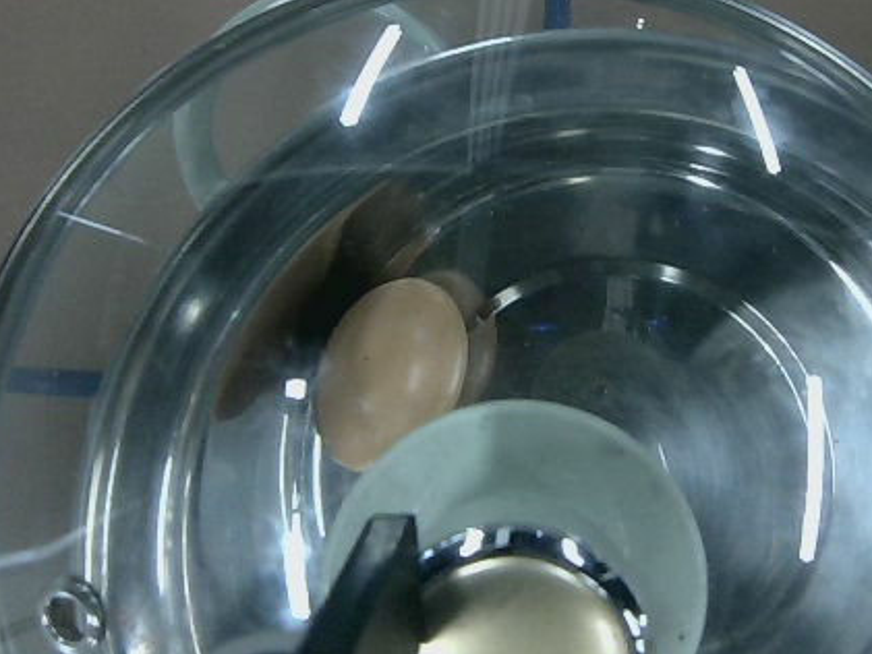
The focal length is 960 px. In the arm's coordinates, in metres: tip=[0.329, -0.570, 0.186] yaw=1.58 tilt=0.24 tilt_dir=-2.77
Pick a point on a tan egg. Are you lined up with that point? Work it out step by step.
Tan egg: at (396, 354)
Where the gripper would land: (650, 522)
Gap right in the image ~ -0.074 m
Gap up in the image ~ 0.026 m
Image right, in the arm's axes = (cos(yaw), sin(yaw)) = (cos(1.58), sin(1.58)) = (-0.009, 1.000)
Image up, in the arm's axes = (-sin(yaw), cos(yaw)) = (-1.000, -0.009)
Move = gap right * image right + gap up * image up = -0.074 * (-0.009, 1.000) + 0.026 * (-1.000, -0.009) = (-0.025, -0.074) m
Goal = tip + move = (0.329, -0.570) + (-0.025, -0.074) = (0.304, -0.644) m
Length of the move = sqrt((-0.025)**2 + (-0.074)**2) = 0.078 m
Lined up (within 0.02 m)? 0.078 >= 0.02, so no
